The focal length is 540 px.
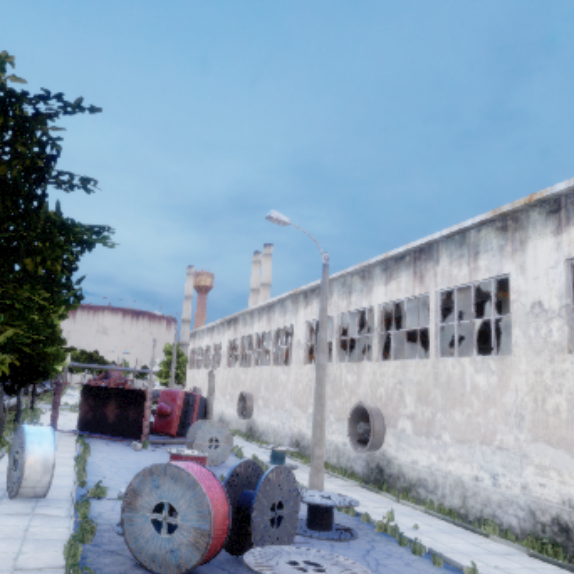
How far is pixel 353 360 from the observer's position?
173ft

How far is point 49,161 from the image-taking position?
247 inches

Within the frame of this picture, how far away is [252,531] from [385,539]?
5753mm

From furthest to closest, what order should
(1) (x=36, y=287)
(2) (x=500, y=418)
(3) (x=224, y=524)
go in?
(2) (x=500, y=418) > (3) (x=224, y=524) > (1) (x=36, y=287)

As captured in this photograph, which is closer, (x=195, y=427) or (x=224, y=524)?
(x=224, y=524)

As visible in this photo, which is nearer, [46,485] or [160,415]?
[46,485]

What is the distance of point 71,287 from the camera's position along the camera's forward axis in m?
9.07

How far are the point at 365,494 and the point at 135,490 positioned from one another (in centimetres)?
1375

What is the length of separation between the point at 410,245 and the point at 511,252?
16.3ft

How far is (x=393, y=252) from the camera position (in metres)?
24.3

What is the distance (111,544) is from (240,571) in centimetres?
298

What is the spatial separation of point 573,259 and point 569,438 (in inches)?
193

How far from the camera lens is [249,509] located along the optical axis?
1184 centimetres

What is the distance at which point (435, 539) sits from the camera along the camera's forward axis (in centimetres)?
1612

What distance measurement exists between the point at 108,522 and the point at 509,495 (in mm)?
11835

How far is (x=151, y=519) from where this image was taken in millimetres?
10375

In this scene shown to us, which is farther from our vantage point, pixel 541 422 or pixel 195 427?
pixel 195 427

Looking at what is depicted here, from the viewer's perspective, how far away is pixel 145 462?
23764 mm

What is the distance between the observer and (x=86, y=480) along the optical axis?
18.1 meters

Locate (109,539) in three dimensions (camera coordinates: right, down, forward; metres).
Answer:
(-4.13, 5.85, 11.86)

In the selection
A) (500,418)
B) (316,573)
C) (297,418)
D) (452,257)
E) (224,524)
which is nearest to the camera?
(316,573)

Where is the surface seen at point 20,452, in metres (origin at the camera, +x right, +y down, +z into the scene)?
(-7.59, 4.74, 14.16)

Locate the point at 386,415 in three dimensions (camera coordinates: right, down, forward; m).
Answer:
(3.97, 5.49, 24.04)
